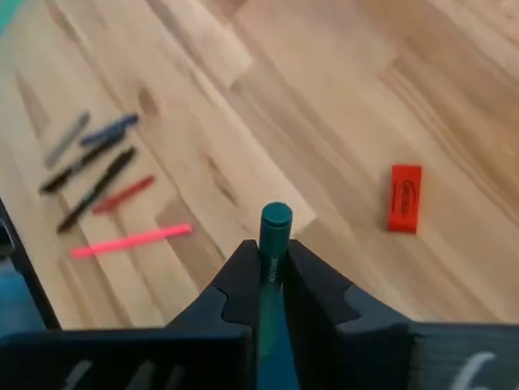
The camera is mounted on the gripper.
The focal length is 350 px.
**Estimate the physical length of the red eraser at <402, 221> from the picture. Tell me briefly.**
The real-world length of the red eraser at <402, 221> comes to approximately 0.047m.

